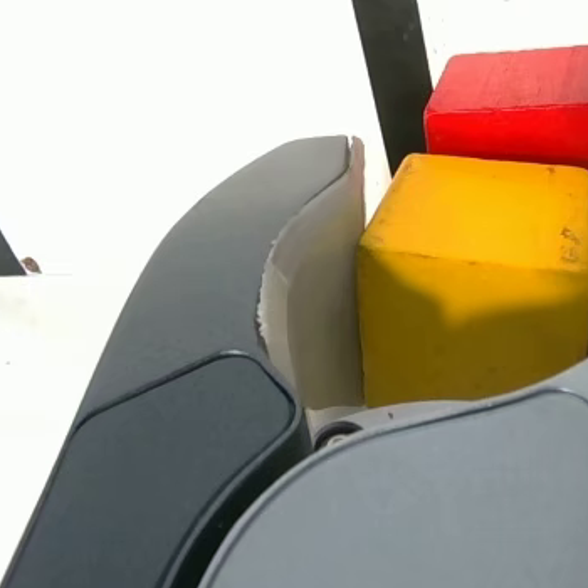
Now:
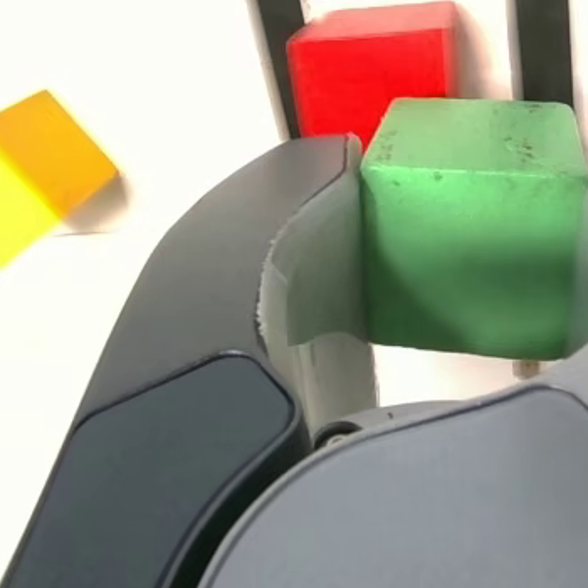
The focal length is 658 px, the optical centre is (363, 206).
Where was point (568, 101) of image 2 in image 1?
out of view
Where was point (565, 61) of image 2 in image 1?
out of view
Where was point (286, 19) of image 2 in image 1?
[406, 64]
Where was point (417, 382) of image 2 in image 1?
hidden
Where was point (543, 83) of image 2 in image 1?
out of view
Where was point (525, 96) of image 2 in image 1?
out of view
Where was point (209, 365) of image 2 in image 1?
on the gripper
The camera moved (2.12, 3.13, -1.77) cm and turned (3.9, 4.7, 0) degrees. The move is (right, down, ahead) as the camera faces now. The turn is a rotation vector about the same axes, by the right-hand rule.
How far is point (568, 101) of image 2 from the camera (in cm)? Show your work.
Match in image 1: out of view, so can't triangulate
Depth ≈ 20.2 cm
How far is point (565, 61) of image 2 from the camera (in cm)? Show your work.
Match in image 1: out of view, so can't triangulate
Depth ≈ 19.7 cm
